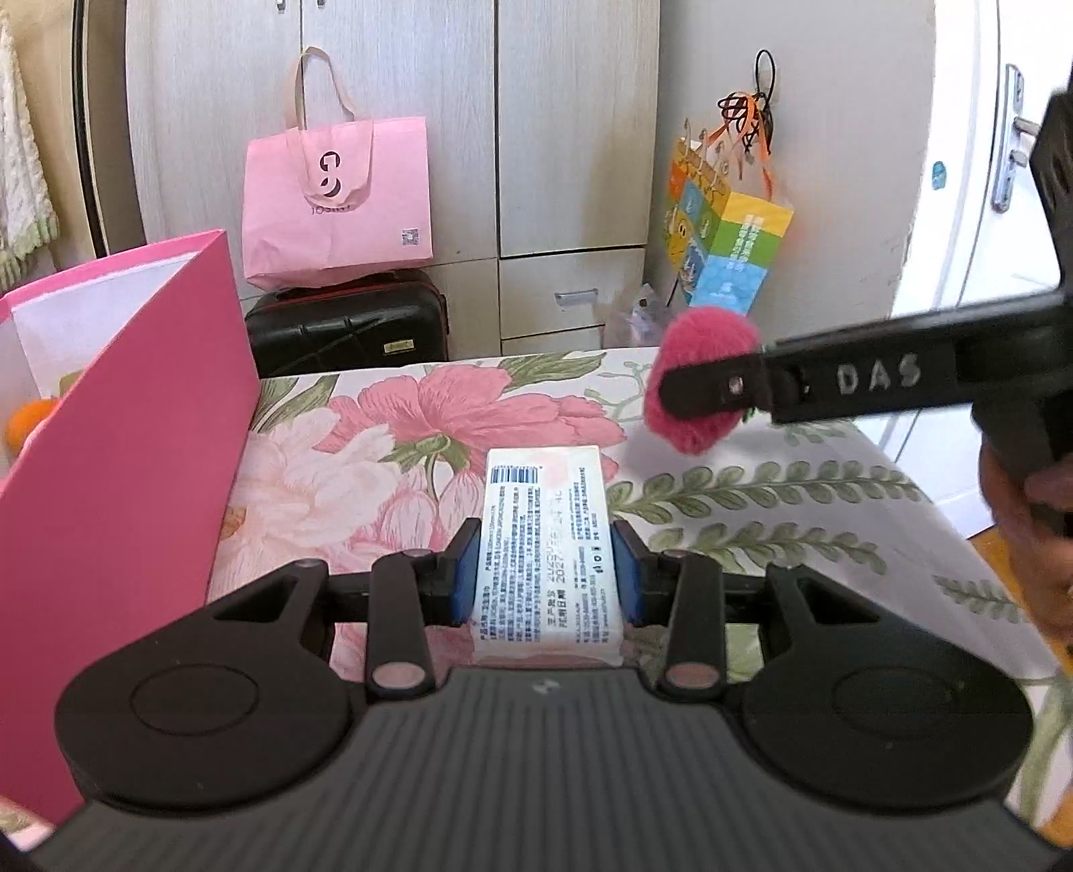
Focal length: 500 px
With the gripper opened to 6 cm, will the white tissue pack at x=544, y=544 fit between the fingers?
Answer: yep
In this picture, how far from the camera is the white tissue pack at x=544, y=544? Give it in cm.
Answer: Somewhere near 13.2 cm.
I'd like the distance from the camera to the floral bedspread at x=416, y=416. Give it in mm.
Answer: Roughly 275 mm from the viewpoint.
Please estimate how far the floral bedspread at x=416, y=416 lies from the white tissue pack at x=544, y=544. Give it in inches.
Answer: Around 6.4 in, point to point.
